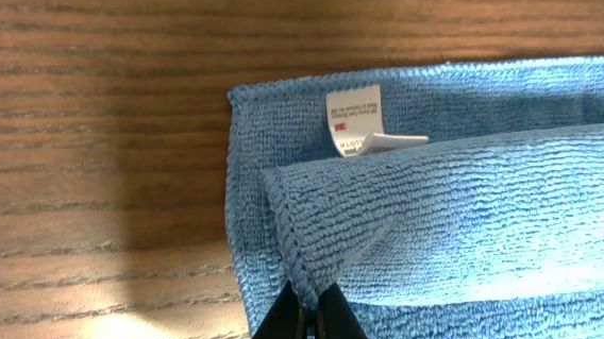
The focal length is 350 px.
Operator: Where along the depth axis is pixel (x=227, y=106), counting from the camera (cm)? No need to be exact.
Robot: 11 cm
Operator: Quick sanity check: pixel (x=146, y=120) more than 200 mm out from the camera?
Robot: no
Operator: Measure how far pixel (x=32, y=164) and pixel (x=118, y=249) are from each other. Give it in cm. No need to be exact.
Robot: 3 cm
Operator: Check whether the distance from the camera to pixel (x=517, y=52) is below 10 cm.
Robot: no
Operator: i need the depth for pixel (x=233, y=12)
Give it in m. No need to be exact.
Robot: 0.11 m
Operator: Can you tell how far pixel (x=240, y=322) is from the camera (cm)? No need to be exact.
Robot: 12 cm
